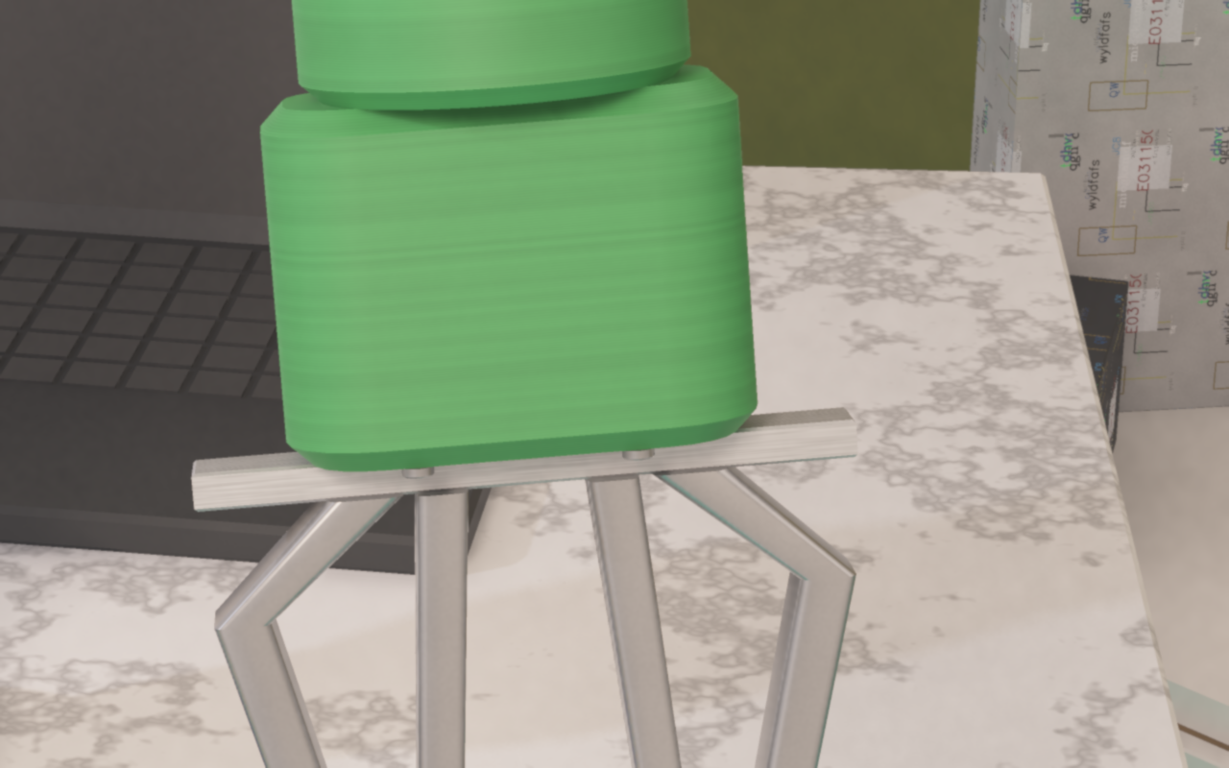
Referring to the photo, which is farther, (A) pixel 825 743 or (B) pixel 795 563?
(A) pixel 825 743

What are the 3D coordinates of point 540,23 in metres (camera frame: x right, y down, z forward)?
(-0.011, -0.053, 0.640)

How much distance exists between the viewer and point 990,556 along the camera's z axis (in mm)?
1219

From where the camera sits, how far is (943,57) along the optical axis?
11.665 feet

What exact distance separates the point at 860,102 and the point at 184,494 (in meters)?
2.46

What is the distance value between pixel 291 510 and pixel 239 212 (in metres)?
0.20

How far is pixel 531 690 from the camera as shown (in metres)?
1.14

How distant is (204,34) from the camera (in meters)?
1.38

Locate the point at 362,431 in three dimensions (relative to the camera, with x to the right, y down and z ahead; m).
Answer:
(-0.038, 0.007, 0.659)

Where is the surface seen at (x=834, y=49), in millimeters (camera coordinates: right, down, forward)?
(185, -281, 3639)

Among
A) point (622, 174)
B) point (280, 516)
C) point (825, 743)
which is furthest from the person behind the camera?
point (280, 516)

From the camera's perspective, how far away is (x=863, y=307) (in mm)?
1380

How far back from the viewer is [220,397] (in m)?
1.27

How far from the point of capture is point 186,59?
1.38 meters

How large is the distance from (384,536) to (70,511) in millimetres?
88

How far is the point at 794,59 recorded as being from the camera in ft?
12.06

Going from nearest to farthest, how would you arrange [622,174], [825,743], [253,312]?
1. [622,174]
2. [825,743]
3. [253,312]

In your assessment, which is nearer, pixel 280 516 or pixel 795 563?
pixel 795 563

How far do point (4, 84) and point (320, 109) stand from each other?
74.8cm

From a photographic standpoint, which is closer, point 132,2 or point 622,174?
point 622,174

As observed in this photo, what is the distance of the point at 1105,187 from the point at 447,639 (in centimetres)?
118.7

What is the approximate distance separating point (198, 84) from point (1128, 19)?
1.807ft

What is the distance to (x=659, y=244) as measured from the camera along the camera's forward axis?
65.7 centimetres
